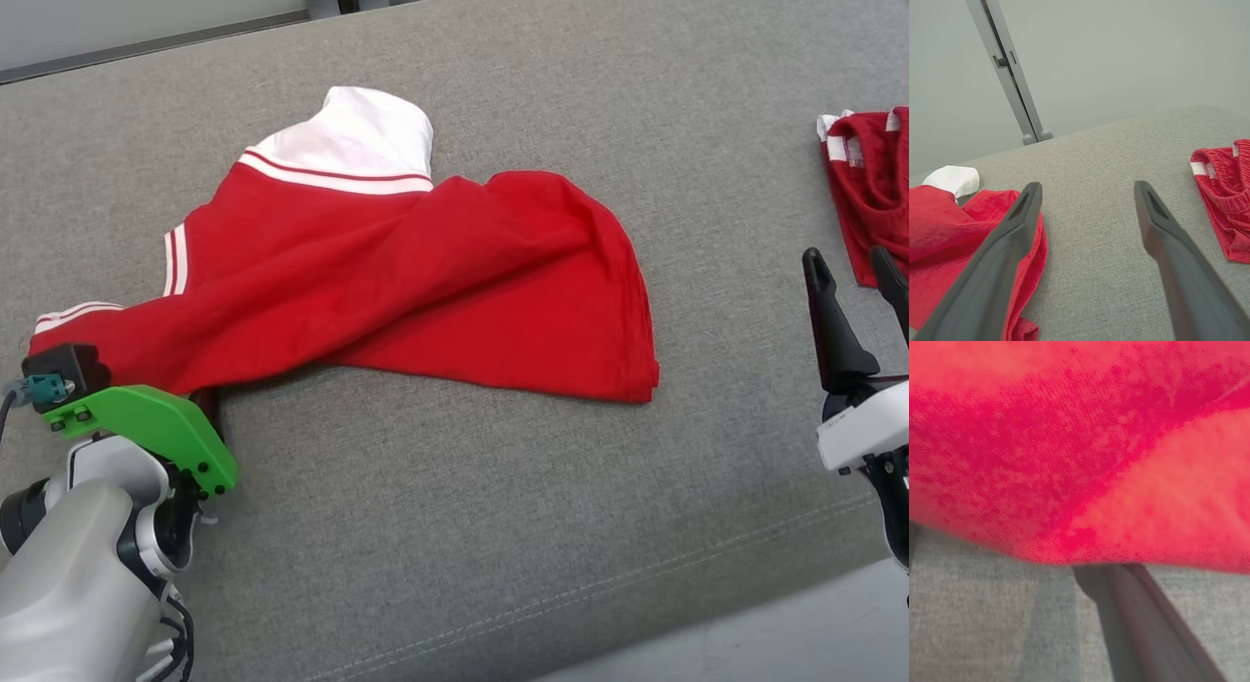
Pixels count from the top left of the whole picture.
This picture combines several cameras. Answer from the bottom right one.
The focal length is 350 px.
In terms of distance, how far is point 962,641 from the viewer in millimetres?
89

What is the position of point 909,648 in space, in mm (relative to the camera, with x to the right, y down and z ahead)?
(-41, 35, 81)

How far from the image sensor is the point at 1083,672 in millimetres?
106

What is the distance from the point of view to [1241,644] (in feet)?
0.449

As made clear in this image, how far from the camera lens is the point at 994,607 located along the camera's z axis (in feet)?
0.314

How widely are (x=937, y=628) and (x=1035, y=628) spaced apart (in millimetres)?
28

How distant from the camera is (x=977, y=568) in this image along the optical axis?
9.5 cm

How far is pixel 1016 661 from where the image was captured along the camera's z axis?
97 millimetres

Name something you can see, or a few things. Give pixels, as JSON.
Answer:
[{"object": "red garment", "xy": [981, 371]}]

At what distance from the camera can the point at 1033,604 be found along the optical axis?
10.2cm

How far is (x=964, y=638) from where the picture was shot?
90 millimetres

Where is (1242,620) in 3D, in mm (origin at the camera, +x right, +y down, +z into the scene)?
(54, 37, 139)
